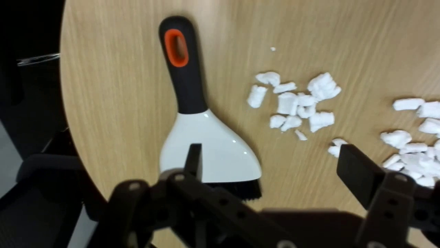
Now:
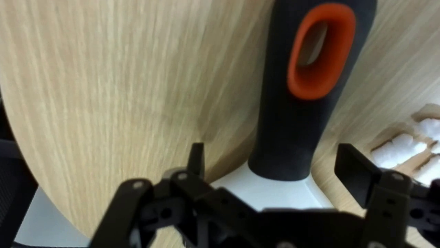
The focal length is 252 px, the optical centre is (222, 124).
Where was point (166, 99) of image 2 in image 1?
[134, 89]
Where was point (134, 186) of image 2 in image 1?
on the gripper
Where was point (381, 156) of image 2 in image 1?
[251, 101]
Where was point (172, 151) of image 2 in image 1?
[146, 123]
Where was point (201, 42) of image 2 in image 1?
[141, 56]
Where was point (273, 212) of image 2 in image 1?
on the gripper
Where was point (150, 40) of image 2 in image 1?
[119, 59]
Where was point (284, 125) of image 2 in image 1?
[180, 85]
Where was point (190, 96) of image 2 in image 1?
[145, 85]
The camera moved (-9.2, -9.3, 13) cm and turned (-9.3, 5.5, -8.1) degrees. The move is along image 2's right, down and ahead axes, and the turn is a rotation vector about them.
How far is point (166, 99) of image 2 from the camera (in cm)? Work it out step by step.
Same point in image 1: (134, 89)
Lens distortion: small
With the camera's turn undone = (134, 89) rotated by (9.3, -5.5, 8.1) degrees = (111, 29)
Shift in y = 29 − 99 = -70 px
Pixels from centre = 29 − 124 = -95 px
Depth = (focal length × move down − pixels from centre × move ahead) ÷ shift = (252 × (-9.3) − (-95) × 13) ÷ (-70) = (-2343.6 − (-1235)) ÷ (-70) = -1108.6 ÷ (-70) = 15.8 cm
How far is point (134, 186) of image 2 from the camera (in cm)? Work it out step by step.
Same point in image 1: it moves with the camera, so can't triangulate
Depth ≈ 10.6 cm
